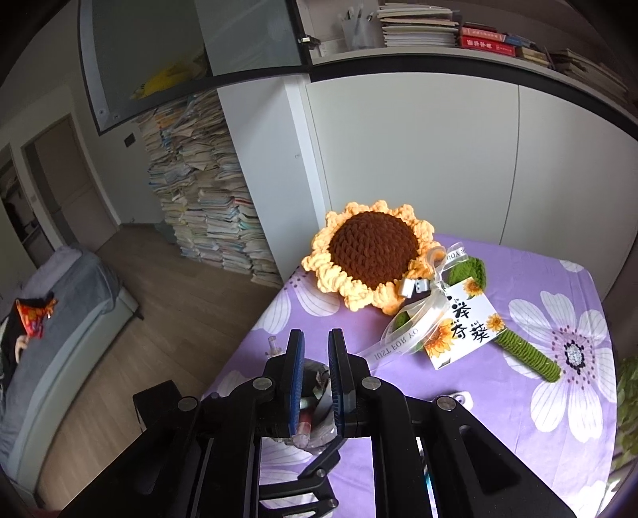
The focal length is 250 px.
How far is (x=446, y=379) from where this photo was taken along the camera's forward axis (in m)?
0.236

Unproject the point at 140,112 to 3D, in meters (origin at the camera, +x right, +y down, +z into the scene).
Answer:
(-0.246, -0.223, 0.221)

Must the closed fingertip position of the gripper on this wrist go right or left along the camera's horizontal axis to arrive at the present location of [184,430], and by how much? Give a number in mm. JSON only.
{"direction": "left", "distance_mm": 41}

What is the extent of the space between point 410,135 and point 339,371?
58.3cm

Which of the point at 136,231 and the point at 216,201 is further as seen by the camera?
the point at 136,231

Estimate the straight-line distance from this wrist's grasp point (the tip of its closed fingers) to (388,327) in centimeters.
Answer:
16.9

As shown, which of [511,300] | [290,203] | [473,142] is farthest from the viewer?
[290,203]

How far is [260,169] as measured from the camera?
0.677 meters

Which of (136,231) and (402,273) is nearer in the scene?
(402,273)

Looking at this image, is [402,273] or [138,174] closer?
[402,273]

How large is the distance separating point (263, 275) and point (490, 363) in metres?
1.066

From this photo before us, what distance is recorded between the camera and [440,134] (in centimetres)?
45.3

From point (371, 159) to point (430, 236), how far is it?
0.336m

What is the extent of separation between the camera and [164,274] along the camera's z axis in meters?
1.471

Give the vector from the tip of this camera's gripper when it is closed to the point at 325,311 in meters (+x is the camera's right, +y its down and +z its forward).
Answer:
(0.011, 0.020, 0.222)

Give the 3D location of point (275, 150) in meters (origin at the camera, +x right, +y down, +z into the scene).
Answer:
(-0.113, -0.335, 0.612)

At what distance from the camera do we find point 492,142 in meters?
0.397

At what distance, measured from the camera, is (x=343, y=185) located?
67.6 cm

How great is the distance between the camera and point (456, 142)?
1.465 feet

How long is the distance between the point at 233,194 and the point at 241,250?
315 mm

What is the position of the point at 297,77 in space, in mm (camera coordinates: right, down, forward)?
(-49, -491, 476)

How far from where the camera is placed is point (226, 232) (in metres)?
1.128

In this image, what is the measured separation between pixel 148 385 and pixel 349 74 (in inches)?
54.09

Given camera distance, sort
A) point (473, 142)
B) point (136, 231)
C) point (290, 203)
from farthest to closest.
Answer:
1. point (136, 231)
2. point (290, 203)
3. point (473, 142)

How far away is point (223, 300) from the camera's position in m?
1.176

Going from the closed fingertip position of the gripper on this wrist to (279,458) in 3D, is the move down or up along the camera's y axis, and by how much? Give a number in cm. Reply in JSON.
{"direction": "down", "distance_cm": 16.1}

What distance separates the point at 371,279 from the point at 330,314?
77mm
